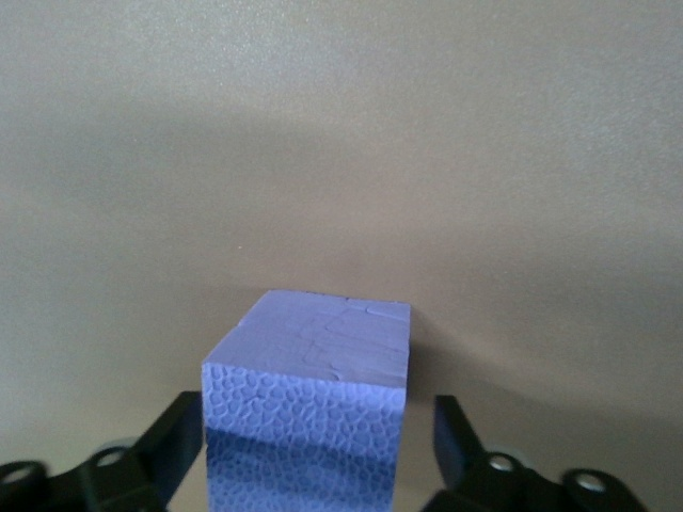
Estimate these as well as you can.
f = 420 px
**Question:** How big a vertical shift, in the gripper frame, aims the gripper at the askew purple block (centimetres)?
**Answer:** Should be 3.3 centimeters up.

